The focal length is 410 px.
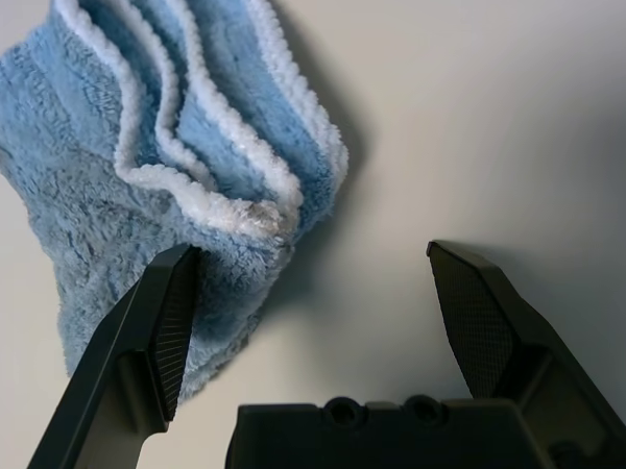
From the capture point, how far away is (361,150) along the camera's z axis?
16.1 cm

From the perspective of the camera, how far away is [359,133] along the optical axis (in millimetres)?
162

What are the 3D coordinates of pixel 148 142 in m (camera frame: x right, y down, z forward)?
(-0.063, -0.035, 0.155)

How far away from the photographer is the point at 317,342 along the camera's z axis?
16.3 centimetres

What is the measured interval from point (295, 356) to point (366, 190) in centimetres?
7.2

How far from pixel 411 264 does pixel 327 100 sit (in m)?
0.073

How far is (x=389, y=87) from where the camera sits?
0.159 m

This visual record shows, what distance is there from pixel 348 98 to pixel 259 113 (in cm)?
3.9

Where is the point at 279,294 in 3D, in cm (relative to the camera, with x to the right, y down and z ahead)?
(-1.4, 2.5, 16.9)

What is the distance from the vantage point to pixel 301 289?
16.6 centimetres

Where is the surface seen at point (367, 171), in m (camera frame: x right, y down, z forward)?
(0.021, -0.025, 0.160)

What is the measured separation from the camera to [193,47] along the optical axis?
14.9 cm

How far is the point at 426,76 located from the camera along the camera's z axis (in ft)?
0.508

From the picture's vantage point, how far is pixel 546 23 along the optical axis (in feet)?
0.470

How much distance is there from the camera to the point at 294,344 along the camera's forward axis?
166mm
